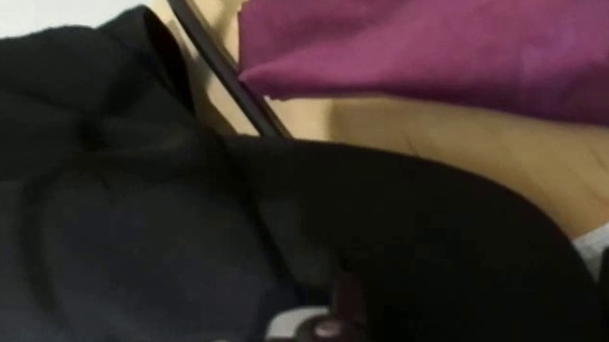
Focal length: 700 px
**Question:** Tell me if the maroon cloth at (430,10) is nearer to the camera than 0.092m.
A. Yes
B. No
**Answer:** B

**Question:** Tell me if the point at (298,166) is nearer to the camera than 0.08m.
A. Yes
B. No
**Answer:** B

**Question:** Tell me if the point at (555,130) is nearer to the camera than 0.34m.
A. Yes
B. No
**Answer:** A

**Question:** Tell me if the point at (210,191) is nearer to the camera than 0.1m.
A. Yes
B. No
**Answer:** B

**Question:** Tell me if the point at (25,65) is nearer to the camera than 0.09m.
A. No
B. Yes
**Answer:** A

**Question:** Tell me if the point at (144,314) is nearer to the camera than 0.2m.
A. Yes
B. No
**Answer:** A

